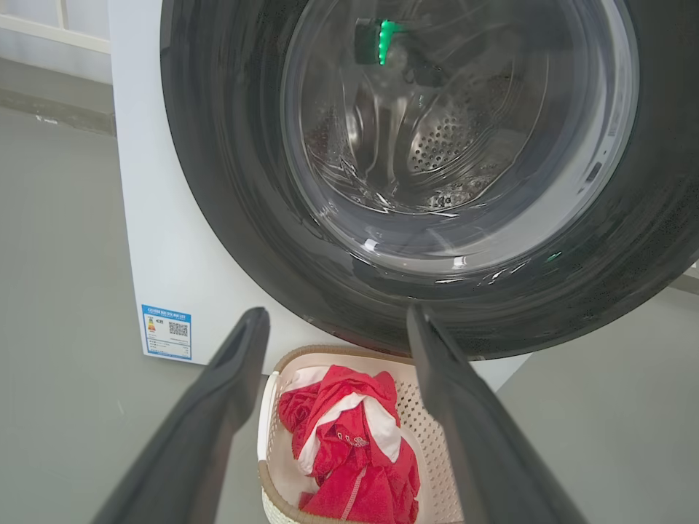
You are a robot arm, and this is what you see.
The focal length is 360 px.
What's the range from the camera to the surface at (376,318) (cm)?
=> 43.1 cm
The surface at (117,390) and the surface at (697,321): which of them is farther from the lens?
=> the surface at (697,321)
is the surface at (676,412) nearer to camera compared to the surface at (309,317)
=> no
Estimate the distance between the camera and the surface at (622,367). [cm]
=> 88.5 cm
